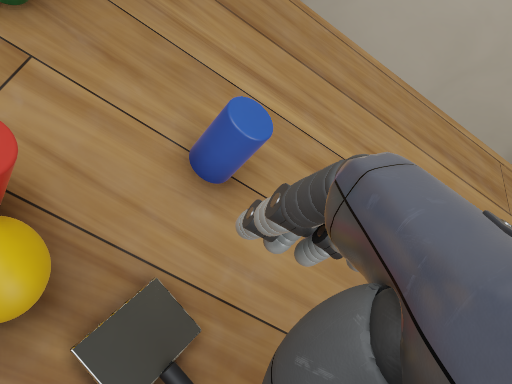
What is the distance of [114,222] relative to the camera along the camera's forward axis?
0.410 m

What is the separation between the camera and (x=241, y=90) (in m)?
0.600

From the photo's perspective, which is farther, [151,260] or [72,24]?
[72,24]

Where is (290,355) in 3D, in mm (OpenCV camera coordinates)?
(8, 36, 104)

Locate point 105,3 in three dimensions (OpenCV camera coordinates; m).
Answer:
(-0.172, -0.216, 0.540)

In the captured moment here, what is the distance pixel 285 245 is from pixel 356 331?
0.131 meters

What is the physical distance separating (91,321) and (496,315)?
0.337 m

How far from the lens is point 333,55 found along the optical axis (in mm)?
781

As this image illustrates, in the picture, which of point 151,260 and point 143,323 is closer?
point 143,323

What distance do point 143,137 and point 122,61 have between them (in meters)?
0.098

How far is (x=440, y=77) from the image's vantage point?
6.451 feet

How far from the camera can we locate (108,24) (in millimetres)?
526

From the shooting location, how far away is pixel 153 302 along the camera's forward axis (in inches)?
15.08

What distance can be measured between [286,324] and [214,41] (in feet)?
1.225

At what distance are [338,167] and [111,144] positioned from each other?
0.344m

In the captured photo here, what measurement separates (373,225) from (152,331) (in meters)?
0.299

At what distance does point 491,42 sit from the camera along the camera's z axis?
1.816 metres

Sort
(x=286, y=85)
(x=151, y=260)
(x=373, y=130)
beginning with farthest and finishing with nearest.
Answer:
(x=373, y=130) > (x=286, y=85) > (x=151, y=260)

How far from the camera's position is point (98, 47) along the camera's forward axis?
501 millimetres

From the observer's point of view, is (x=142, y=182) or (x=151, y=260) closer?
(x=151, y=260)

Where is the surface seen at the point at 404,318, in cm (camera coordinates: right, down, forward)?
(2.8, 2.4, 8.8)

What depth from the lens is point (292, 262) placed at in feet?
1.650

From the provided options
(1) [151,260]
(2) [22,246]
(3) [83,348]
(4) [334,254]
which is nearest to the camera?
(4) [334,254]
